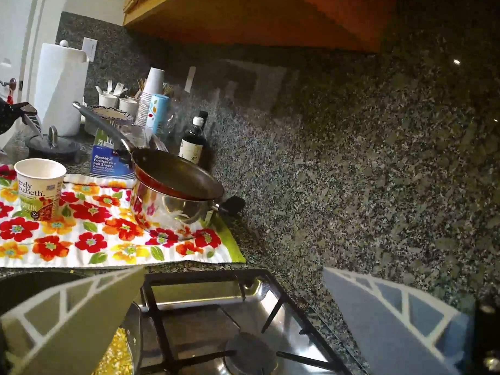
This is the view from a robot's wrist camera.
(1) How wide must the gripper open to fit around the cup at 41,205 in millimetres? Leave out the unit.
Solution: 73
(2) What's the depth to the cup at 41,205 in millimetres? Leave out the unit.
Solution: 446
(3) I'm wondering how far the handle at 106,126 is from the cup at 41,205. Report lengths in millimetres. Leave out the unit.
Solution: 219
